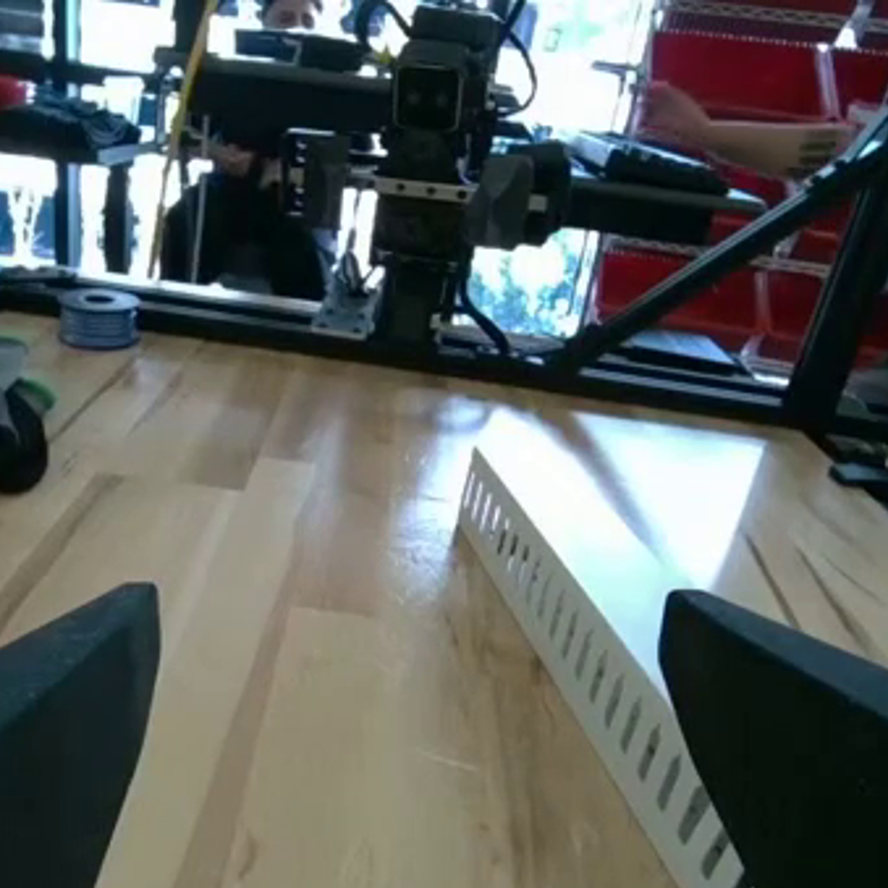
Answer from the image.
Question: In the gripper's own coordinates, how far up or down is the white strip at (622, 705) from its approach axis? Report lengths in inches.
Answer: It's 5.5 in down.

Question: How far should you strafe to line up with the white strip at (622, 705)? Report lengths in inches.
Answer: Should be 3.9 in to the right.

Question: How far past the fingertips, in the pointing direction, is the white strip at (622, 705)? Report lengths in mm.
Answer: Still 184 mm.

